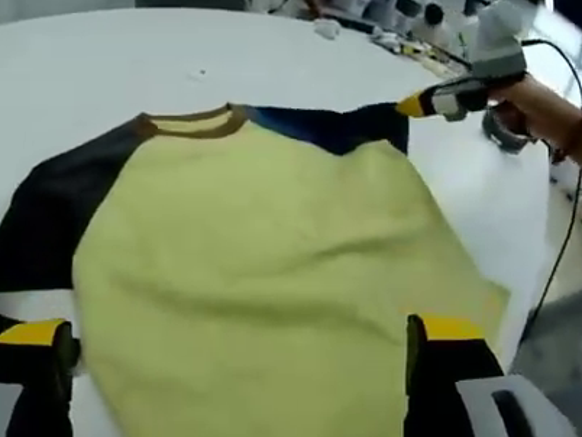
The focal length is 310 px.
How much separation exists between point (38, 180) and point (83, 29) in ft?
1.901

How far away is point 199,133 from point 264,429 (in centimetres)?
28.5

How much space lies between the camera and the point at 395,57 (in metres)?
1.168

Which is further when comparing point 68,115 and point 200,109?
point 200,109

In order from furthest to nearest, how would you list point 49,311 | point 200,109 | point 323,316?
point 200,109 > point 323,316 > point 49,311

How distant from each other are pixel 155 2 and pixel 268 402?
2559 mm

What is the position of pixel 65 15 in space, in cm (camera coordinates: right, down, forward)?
(-63.4, -58.8, 56.3)

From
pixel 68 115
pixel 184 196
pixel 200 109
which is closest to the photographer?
pixel 184 196

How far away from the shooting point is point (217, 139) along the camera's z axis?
0.316 meters

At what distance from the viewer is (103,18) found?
58.0 centimetres

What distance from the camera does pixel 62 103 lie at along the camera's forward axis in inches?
11.29

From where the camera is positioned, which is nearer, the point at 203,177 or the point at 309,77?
the point at 203,177

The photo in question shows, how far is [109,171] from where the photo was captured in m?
0.234

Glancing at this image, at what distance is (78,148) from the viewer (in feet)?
0.805

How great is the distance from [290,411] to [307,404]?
1.2 centimetres

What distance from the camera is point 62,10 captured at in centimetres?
59.7

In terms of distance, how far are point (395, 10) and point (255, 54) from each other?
3748 mm

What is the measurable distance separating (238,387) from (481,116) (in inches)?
46.32

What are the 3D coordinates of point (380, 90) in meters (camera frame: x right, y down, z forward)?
(0.220, -0.292, 0.660)

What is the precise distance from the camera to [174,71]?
0.423 m

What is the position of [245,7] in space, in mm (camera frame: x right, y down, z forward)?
(-219, -1218, 1469)

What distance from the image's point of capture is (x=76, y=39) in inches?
17.27

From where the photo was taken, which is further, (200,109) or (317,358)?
(200,109)
